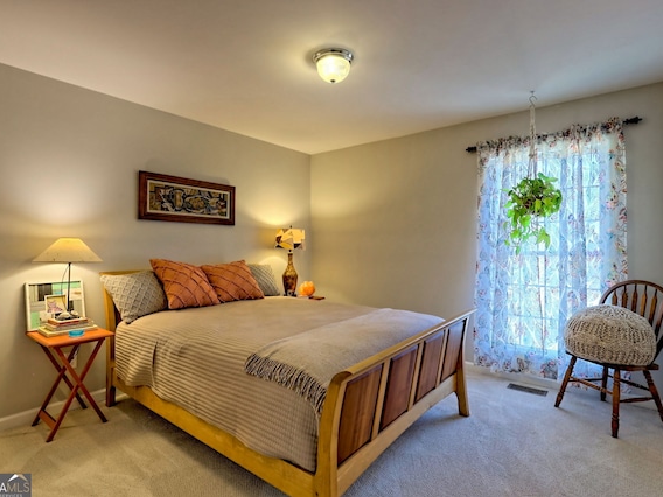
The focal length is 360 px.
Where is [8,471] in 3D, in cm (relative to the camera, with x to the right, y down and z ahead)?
(-182, 126, 203)

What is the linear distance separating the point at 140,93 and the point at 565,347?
4.00m

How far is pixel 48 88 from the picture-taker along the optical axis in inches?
107

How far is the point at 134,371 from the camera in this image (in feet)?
8.02

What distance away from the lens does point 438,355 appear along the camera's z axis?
94.2 inches

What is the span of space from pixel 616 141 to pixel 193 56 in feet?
10.7

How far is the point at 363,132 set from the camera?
4043 millimetres

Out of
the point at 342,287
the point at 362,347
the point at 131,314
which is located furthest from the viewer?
the point at 342,287

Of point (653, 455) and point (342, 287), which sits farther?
point (342, 287)

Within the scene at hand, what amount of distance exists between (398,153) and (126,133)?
2.76 meters

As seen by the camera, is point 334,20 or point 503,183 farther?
point 503,183

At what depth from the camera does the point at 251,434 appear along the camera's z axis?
66.9 inches

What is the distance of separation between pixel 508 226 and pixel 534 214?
37 cm

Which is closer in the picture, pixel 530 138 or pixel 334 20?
pixel 334 20

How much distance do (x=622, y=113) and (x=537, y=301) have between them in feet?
5.46

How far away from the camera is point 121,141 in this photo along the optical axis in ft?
10.2

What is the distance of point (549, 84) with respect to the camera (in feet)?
9.28

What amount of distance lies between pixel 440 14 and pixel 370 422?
2170mm

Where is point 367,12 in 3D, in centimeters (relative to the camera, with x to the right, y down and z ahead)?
(19, -127, 194)

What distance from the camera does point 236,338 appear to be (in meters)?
2.06

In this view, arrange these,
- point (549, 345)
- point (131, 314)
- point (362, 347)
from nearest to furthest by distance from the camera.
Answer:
point (362, 347), point (131, 314), point (549, 345)

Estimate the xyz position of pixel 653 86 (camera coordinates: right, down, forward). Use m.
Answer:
(2.49, -1.25, 2.81)

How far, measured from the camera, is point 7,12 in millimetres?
1940
